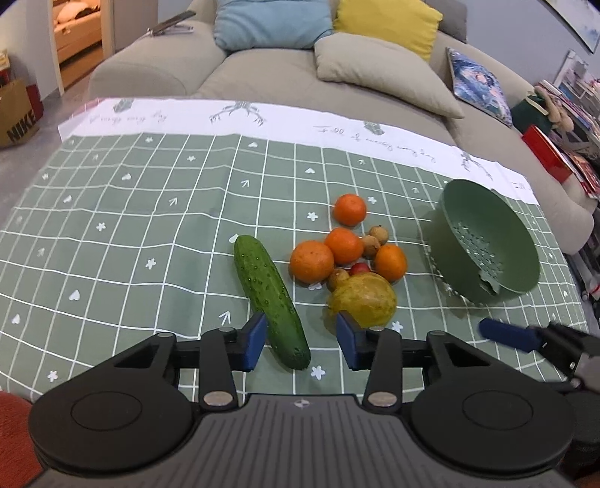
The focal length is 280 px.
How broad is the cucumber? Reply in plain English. 35 mm or so.
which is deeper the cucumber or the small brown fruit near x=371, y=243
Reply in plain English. The small brown fruit.
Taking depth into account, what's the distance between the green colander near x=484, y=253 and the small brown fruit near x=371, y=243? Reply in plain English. Roughly 229 mm.
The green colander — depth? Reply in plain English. Roughly 395 mm from the viewpoint.
